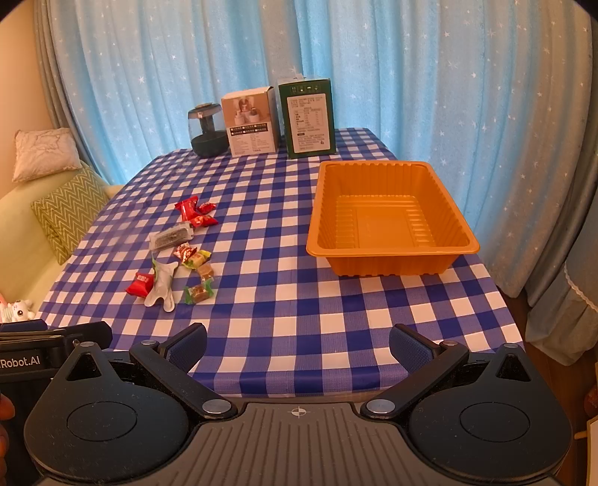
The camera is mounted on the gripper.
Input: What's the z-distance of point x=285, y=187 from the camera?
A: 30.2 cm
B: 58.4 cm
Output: B: 58.4 cm
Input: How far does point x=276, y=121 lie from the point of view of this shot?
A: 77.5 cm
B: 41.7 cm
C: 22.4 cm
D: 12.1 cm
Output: A: 77.5 cm
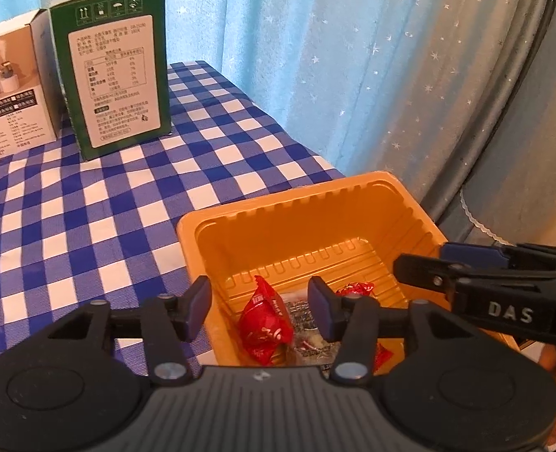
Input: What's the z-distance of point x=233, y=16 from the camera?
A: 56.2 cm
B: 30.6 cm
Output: A: 56.2 cm
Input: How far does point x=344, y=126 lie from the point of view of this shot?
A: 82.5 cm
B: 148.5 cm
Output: A: 82.5 cm
